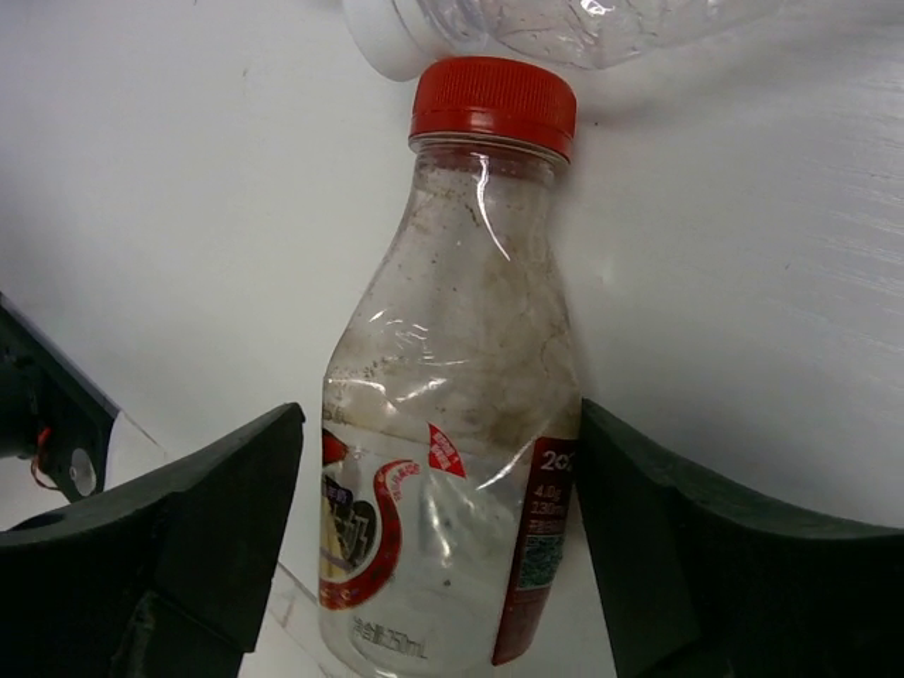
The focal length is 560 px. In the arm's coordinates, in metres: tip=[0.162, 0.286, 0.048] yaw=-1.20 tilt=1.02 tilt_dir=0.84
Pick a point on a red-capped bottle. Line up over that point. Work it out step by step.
Red-capped bottle: pixel (452, 424)
Going straight down, the gripper lands at: (435, 415)
Error right in the picture ≈ 0.026 m
Error up in the picture ≈ 0.003 m
Picture right, in the arm's axes = (cos(yaw), sin(yaw)) = (cos(-1.20), sin(-1.20)) = (0.362, -0.932)
Picture up, in the arm's axes = (-sin(yaw), cos(yaw)) = (0.932, 0.362)
Move = error right * picture right + error up * picture up = 0.026 * (0.362, -0.932) + 0.003 * (0.932, 0.362) = (0.012, -0.023) m
New position = tip + move = (0.162, 0.286) + (0.012, -0.023) = (0.174, 0.263) m
Distance to move = sqrt(0.012^2 + (-0.023)^2) = 0.026 m
Lined up before the move (within 0.02 m)? 0.026 >= 0.02, so no
